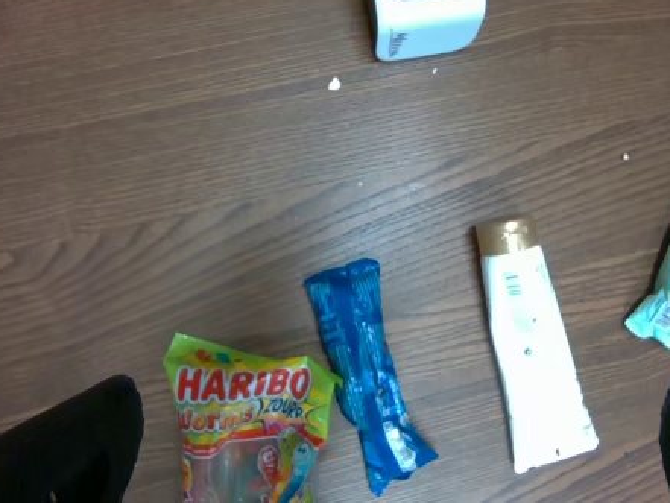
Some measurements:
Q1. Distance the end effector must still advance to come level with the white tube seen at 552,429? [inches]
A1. 9.0 inches

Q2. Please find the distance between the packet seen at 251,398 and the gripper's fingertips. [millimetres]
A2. 301 millimetres

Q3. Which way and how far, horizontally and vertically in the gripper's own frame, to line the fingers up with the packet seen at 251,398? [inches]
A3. Left 4.1 inches; down 7.8 inches

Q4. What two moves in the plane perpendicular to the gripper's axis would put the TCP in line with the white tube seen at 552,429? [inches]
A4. Right 5.2 inches; down 10.2 inches

